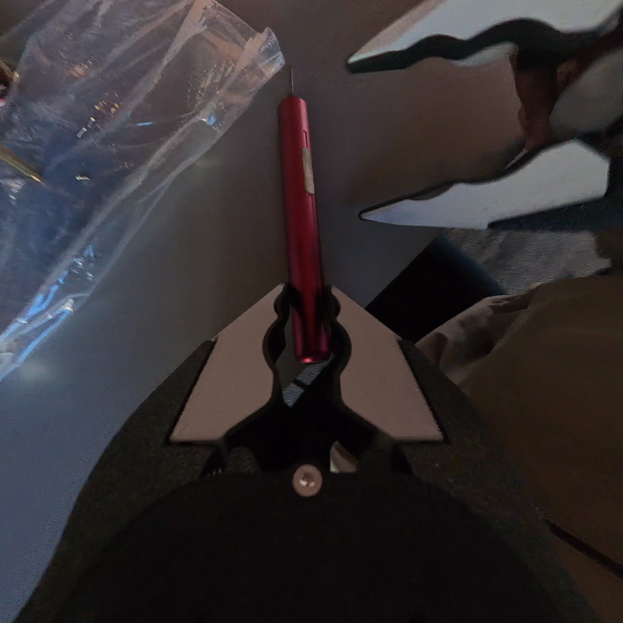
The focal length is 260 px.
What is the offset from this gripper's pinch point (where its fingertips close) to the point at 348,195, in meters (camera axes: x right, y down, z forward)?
(0.025, -0.063, 0.022)

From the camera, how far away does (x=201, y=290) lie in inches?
6.10

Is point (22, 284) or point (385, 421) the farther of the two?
point (22, 284)

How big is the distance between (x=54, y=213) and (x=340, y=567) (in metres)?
0.21

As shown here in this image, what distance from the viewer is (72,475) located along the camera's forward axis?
0.13 meters

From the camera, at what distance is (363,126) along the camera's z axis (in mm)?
185

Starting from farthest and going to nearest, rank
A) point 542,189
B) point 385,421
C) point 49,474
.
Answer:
point 49,474
point 542,189
point 385,421

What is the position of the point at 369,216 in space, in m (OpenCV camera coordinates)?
(0.033, -0.054, 0.148)

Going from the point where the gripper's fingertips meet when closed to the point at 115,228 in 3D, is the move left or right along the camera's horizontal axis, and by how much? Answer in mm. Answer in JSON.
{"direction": "left", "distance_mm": 116}

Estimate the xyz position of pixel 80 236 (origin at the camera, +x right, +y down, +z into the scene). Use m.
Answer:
(-0.134, -0.044, 0.152)

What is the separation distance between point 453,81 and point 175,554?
295 mm

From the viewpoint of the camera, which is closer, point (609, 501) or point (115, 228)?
point (609, 501)

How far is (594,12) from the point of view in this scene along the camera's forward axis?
0.09m

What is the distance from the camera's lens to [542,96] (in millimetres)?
131

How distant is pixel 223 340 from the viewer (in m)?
0.09

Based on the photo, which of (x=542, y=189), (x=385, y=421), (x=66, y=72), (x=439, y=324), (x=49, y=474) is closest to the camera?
(x=385, y=421)

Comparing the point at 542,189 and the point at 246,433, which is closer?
the point at 246,433

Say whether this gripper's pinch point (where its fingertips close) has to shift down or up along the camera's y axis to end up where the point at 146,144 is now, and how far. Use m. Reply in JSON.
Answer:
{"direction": "up", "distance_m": 0.090}

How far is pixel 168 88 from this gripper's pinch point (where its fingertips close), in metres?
0.16

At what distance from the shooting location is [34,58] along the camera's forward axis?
0.17m

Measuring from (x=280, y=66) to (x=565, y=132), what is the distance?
0.18m

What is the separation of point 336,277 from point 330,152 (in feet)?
0.29

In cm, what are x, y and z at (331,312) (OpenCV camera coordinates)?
(1.0, 0.1, 12.3)

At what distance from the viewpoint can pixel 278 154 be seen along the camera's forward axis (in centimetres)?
17.4

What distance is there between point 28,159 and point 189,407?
19.8 cm

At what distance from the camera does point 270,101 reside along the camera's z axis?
0.591 ft

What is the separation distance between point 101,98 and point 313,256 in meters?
0.17
